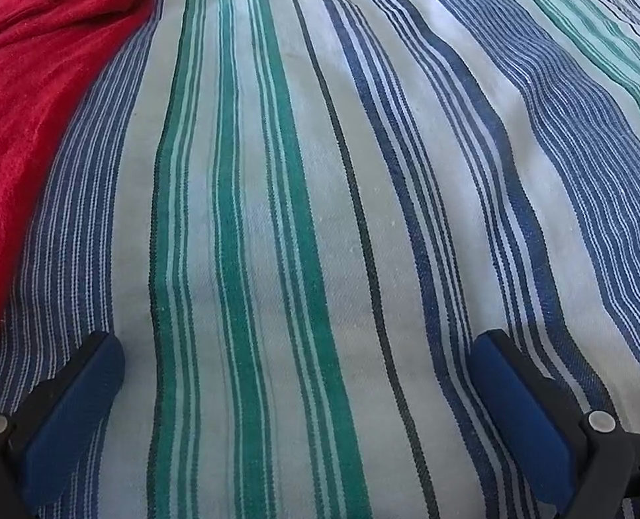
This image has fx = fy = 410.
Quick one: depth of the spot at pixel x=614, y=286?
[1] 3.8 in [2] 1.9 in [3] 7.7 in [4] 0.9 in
1
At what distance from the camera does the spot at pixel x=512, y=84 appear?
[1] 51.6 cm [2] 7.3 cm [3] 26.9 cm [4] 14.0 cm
4
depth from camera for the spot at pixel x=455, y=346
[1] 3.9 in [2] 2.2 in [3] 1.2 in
1
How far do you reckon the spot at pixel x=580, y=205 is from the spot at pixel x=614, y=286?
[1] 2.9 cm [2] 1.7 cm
1
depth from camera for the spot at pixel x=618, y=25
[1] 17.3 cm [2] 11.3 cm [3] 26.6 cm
1
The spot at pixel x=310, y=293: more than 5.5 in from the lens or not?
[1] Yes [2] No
2
